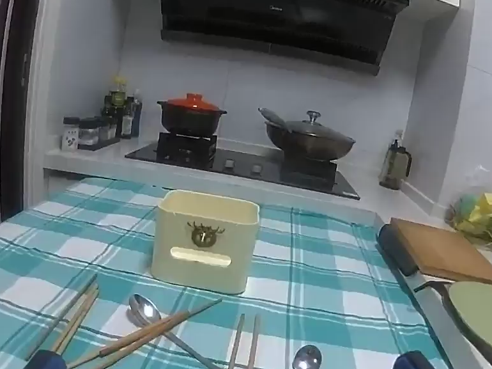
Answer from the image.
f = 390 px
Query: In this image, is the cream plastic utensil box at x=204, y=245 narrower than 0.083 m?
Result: nope
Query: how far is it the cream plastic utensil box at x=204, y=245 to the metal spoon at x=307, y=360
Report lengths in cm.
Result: Looks like 23.9 cm.
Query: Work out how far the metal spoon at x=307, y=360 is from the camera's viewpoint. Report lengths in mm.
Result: It's roughly 478 mm from the lens.
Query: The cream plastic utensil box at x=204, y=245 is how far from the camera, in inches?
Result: 24.0 in, roughly.
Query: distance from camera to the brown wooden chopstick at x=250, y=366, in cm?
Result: 47.4 cm, roughly.
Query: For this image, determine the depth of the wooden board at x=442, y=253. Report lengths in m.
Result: Roughly 0.752 m from the viewpoint.
